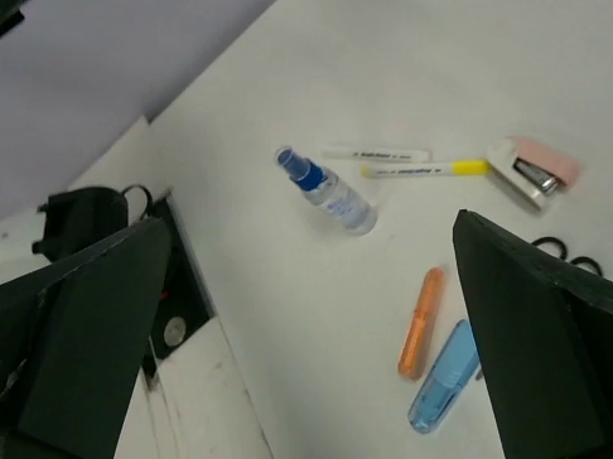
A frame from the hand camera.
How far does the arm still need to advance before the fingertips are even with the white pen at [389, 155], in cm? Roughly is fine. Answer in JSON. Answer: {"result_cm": 23}
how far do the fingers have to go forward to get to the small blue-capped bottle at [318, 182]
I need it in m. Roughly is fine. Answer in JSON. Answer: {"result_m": 0.16}
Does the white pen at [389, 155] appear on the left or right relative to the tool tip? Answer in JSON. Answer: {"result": "right"}
